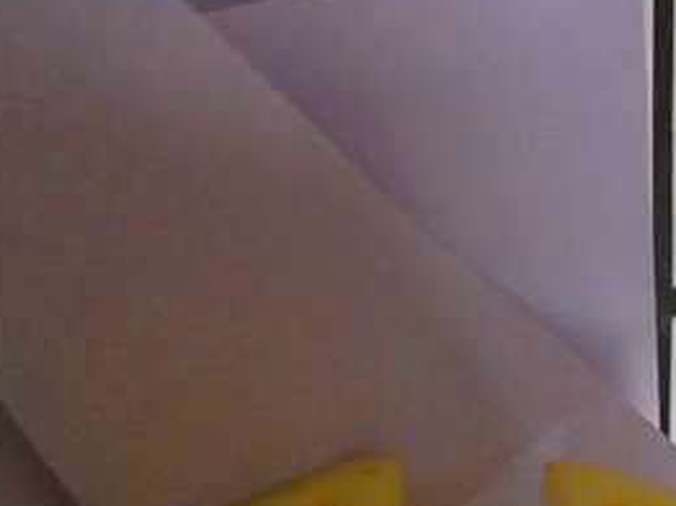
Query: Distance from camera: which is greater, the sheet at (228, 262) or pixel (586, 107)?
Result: pixel (586, 107)
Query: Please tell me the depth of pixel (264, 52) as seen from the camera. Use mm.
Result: 80 millimeters
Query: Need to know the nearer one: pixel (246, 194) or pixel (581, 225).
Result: pixel (246, 194)
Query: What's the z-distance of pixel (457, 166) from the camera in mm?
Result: 95 millimeters
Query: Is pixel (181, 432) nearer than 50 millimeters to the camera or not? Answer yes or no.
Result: no
